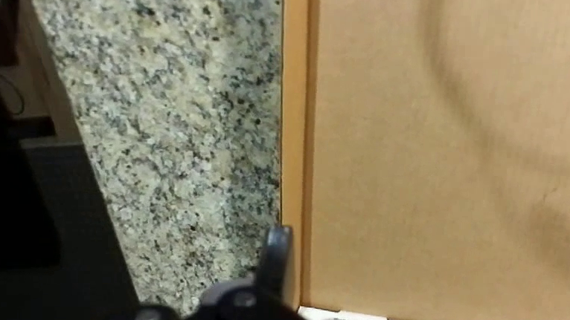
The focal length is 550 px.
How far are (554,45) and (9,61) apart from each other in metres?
1.516

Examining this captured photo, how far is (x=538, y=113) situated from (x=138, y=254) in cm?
37.2

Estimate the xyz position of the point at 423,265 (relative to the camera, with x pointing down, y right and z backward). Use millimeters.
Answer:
(89, 116, -445)

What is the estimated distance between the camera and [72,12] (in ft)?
1.452

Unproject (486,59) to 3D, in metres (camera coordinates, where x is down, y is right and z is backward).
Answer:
(-0.070, 0.138, -0.367)

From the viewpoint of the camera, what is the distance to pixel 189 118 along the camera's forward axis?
0.455 m

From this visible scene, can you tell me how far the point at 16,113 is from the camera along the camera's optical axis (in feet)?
5.318

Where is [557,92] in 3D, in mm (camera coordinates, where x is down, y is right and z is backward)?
(-47, 188, -363)

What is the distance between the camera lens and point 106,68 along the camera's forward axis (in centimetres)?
45.6

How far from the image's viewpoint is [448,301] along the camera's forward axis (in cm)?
45.3

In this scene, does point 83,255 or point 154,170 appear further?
point 83,255

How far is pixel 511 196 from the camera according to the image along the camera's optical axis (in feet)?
1.314

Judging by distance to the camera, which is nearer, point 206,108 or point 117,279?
point 206,108

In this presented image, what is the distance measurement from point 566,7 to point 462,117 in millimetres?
97

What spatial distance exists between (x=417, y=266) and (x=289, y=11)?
231 millimetres

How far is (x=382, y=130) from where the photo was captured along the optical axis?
0.406m

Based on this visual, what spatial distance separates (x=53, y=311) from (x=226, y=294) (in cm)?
200.1

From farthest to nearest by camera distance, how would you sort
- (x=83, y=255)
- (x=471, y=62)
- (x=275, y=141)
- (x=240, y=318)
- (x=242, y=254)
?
(x=83, y=255) → (x=242, y=254) → (x=275, y=141) → (x=471, y=62) → (x=240, y=318)

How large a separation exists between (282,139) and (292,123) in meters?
0.014

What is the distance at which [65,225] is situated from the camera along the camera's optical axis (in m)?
1.734

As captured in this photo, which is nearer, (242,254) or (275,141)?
(275,141)

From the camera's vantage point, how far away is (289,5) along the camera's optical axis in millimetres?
358

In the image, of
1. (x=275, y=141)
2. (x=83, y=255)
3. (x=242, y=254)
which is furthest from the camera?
(x=83, y=255)
